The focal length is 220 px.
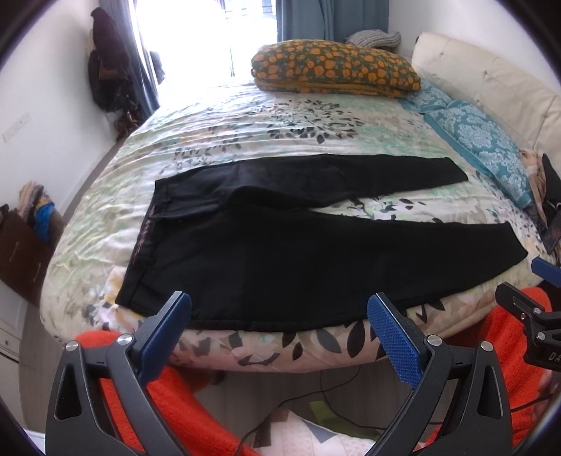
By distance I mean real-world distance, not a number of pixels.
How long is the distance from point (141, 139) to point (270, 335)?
94.3 cm

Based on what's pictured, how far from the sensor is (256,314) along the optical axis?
11.24 inches

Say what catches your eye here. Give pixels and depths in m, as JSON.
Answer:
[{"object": "orange-flowered pillow", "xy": [333, 70], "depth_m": 0.831}, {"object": "bed", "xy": [245, 123], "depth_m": 0.718}]

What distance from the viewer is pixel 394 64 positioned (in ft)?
2.53

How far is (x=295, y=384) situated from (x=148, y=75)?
321.0cm

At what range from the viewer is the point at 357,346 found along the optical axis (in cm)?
26.4

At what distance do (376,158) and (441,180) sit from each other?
0.22 m

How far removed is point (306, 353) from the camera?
0.26 m

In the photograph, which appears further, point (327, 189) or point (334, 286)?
point (327, 189)

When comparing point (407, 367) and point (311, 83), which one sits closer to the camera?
point (407, 367)

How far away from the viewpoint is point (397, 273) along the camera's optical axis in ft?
1.04

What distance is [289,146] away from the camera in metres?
0.60

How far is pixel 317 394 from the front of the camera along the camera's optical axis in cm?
54.4

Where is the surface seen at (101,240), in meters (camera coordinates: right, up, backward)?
(-0.438, -0.021, -0.409)

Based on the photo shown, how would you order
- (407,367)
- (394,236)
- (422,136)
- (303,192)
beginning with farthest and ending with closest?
(422,136) > (303,192) > (394,236) > (407,367)

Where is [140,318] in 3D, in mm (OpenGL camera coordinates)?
(-223, -140, -280)

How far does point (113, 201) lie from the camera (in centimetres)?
50.7

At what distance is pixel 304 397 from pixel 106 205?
859mm
